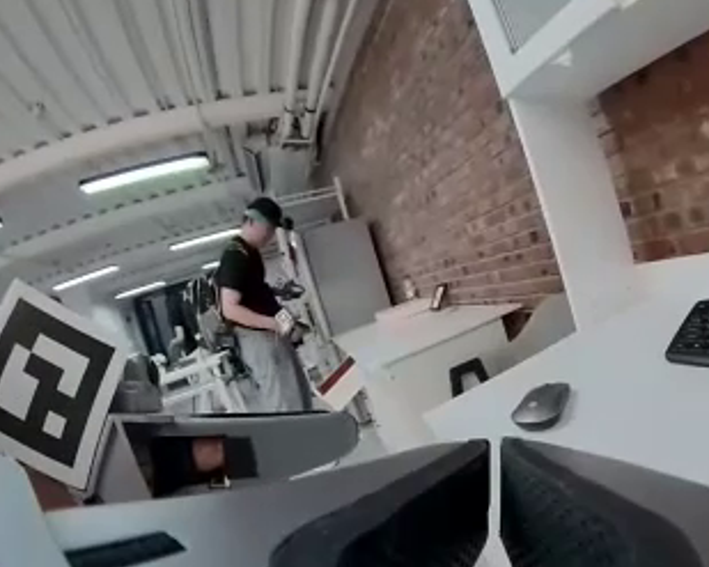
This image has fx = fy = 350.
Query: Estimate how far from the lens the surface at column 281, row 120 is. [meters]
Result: 3.193 meters.
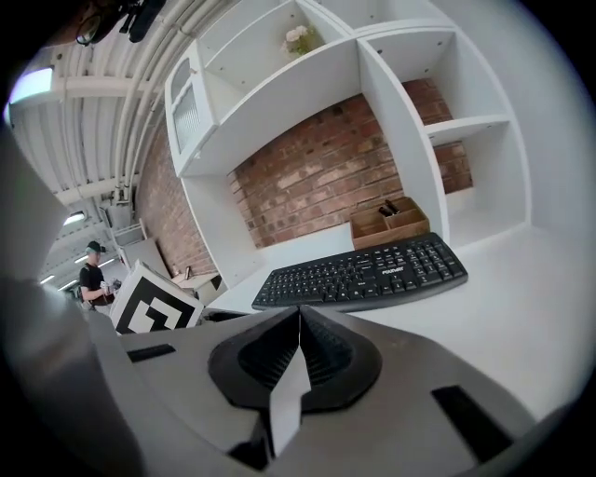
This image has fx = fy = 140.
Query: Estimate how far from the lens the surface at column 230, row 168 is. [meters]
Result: 0.589 meters.
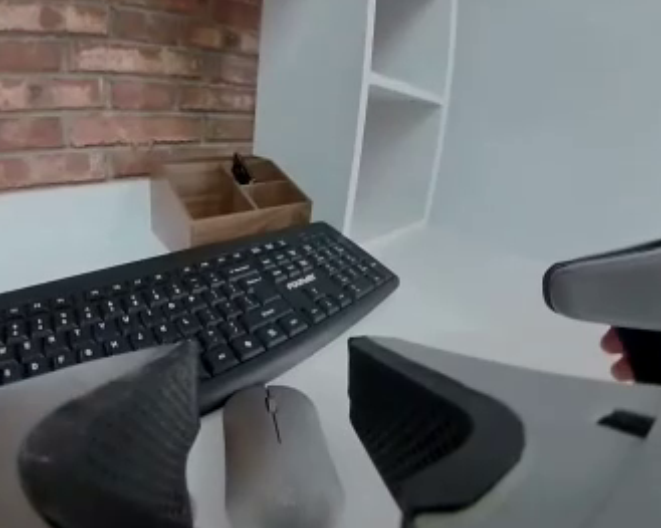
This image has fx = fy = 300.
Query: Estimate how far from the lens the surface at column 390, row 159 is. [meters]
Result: 0.625 meters.
